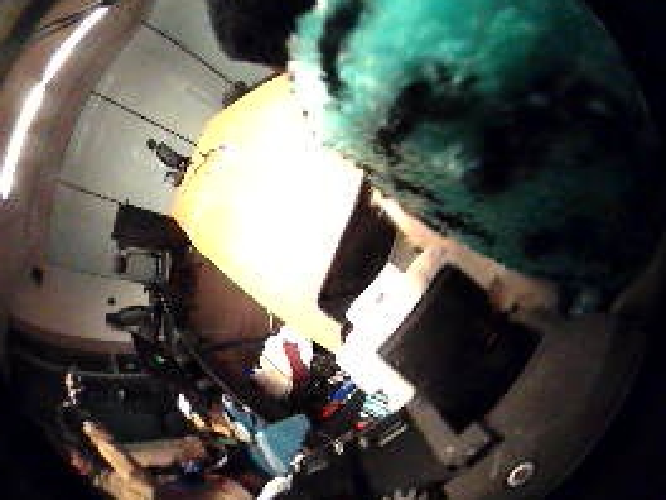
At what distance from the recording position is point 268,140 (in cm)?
84.0

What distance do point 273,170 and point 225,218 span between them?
1.268 feet

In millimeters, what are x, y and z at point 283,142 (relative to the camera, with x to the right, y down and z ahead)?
(-226, -495, 773)

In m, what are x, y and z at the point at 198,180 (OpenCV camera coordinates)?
(-1.097, -0.542, 1.250)

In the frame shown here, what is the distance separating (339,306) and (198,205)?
4.459 ft

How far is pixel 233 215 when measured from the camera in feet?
2.86

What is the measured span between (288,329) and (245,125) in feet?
4.53

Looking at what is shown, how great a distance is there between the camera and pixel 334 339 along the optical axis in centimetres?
53.2

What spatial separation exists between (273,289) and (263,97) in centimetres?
125.0

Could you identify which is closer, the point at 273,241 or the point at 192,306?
the point at 273,241

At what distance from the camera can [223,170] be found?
1.03 m

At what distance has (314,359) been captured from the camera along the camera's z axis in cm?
107.1

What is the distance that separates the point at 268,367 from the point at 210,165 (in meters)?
1.49

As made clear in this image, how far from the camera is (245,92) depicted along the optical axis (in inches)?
49.30

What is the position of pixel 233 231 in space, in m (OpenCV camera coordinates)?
(-0.485, -0.084, 0.849)

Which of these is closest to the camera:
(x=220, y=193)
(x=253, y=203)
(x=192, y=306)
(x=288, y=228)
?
(x=288, y=228)

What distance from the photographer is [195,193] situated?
4.012 ft

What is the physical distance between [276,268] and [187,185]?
1.46 metres

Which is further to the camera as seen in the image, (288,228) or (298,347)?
(298,347)

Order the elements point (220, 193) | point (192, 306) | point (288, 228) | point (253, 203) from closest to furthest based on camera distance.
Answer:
point (288, 228), point (253, 203), point (220, 193), point (192, 306)

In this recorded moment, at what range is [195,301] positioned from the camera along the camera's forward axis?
8.066 ft

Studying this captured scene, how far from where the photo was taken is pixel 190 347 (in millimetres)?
748

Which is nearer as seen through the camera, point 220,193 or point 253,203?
point 253,203
